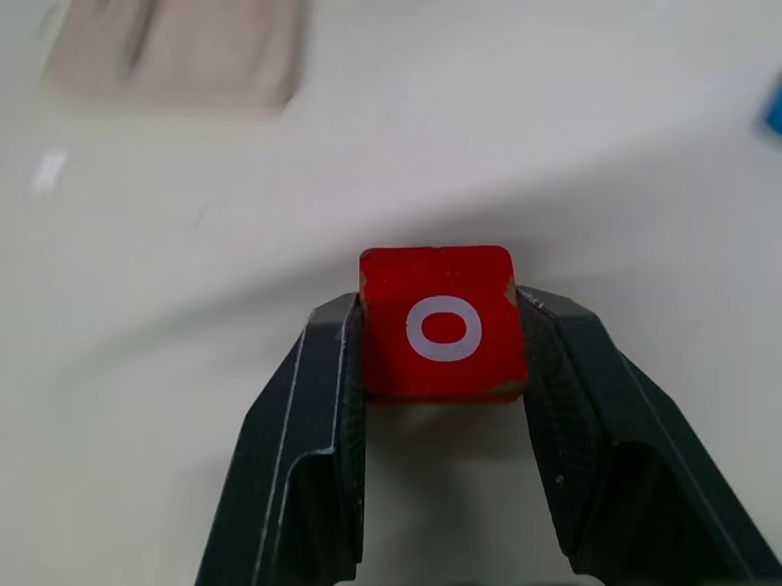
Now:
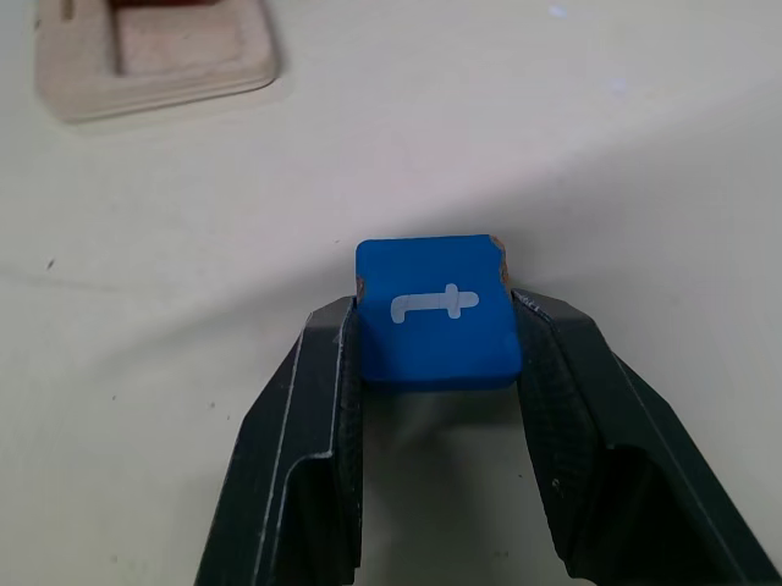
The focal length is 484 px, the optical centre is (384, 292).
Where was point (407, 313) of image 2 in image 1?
moved
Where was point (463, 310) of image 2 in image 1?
moved
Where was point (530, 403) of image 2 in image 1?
on the gripper
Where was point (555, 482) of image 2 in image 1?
on the gripper
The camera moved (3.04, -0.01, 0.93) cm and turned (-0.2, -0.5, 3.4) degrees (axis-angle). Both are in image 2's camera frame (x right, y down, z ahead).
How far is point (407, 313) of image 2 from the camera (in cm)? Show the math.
Same point in image 1: it moved, so can't triangulate
Depth by eye ≈ 9.2 cm
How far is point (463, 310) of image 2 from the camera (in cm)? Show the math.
Same point in image 1: it moved, so can't triangulate
Depth by eye ≈ 9.2 cm
